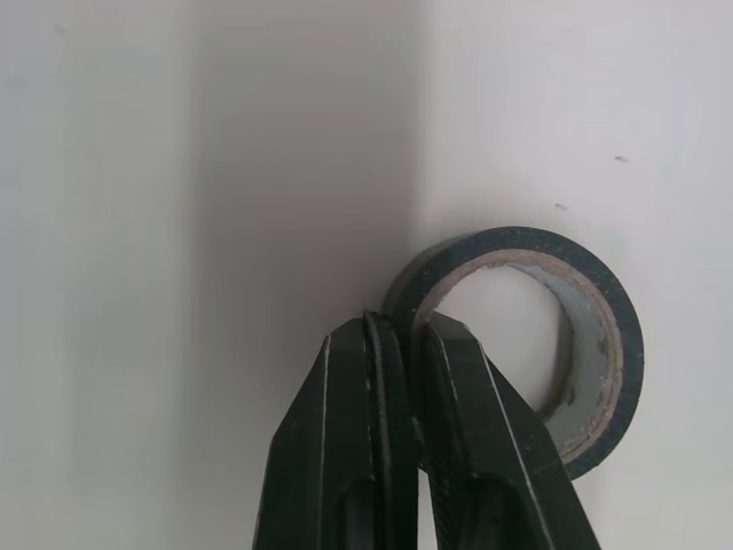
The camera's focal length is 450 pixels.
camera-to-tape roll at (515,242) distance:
3.7 in.
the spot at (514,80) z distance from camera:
3.7 in.
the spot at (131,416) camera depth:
3.8 in.
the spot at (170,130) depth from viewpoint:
3.6 in.
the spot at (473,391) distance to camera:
2.7 in.
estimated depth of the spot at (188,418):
3.8 in.
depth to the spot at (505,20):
3.6 in.
